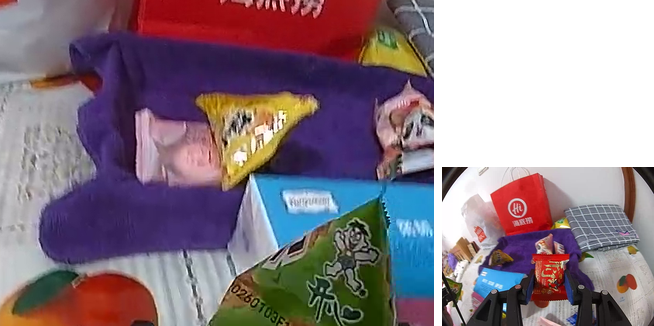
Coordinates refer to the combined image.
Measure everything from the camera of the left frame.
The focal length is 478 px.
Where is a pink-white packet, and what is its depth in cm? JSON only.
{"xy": [421, 137], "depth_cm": 35.6}
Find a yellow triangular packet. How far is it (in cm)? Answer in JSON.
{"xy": [251, 133], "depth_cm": 27.0}
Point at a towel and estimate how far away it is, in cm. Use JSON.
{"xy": [139, 207], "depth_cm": 24.0}
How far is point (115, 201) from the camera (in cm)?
23.4
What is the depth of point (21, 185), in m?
0.267
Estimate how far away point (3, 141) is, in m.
0.293
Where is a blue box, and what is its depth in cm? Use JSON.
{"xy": [433, 246], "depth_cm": 23.0}
